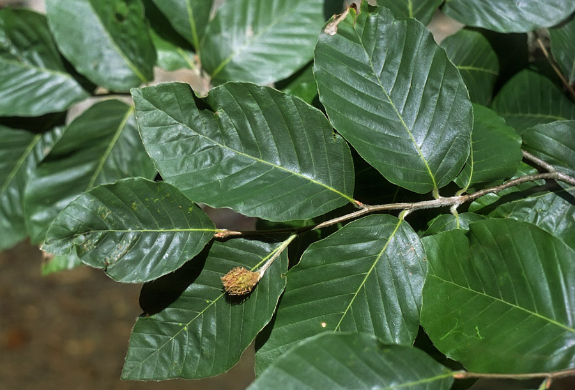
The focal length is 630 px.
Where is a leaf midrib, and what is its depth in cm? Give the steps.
Location: (253, 157)
Endpoints: (142, 96), (353, 202)
Size in the image = sqrt((353 - 142)^2 + (202 - 96)^2) = 236 px
Actual size ≈ 10.8 cm
Distance from the camera = focal length * actual size / size in the image = 630 * 10.8 / 236 = 28.8 cm
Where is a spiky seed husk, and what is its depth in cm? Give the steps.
Location: (239, 281)
Endpoints: (223, 284), (259, 277)
Size in the image = sqrt((259 - 223)^2 + (284 - 277)^2) = 37 px
Actual size ≈ 1.6 cm
Distance from the camera = focal length * actual size / size in the image = 630 * 1.6 / 37 = 27.2 cm
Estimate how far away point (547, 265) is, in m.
0.266
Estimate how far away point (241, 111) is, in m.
0.282
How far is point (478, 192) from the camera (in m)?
0.300
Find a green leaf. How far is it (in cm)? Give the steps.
Location: (245, 150)
Endpoints: (136, 113), (352, 184)
Size in the image = sqrt((352 - 136)^2 + (184 - 113)^2) = 227 px
Actual size ≈ 10.2 cm
Distance from the camera = focal length * actual size / size in the image = 630 * 10.2 / 227 = 28.3 cm
